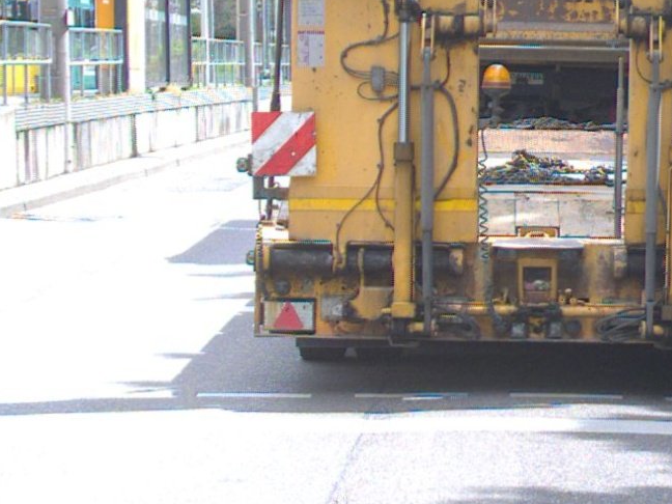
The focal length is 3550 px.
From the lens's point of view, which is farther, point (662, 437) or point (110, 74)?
point (110, 74)

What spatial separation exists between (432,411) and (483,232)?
796 mm

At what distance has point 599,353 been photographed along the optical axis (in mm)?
15436

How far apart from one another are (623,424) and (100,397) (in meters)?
2.49

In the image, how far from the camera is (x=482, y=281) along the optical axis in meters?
15.4

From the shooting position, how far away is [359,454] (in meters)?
13.6

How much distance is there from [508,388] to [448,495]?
3.72 meters

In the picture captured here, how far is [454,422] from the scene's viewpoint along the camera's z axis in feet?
48.6

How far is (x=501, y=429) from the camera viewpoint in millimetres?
14499

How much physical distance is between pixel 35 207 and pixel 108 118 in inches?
416

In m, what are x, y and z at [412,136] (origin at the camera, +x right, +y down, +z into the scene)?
(0.33, -0.50, 15.33)

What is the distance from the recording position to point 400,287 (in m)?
15.6

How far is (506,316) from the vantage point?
1548 centimetres

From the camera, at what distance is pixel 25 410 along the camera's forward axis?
15.6 meters

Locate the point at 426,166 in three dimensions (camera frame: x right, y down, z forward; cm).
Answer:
(39, -36, 1523)

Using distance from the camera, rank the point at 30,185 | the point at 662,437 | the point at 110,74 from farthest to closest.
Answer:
the point at 110,74, the point at 30,185, the point at 662,437

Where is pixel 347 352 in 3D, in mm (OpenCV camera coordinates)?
(55, 470, 16828)

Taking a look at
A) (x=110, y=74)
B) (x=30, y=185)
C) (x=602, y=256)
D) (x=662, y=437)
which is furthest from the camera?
(x=110, y=74)

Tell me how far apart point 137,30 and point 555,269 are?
3301 centimetres

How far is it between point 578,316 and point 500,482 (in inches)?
109

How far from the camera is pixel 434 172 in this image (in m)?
15.3

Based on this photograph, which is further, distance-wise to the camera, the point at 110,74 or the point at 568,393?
the point at 110,74
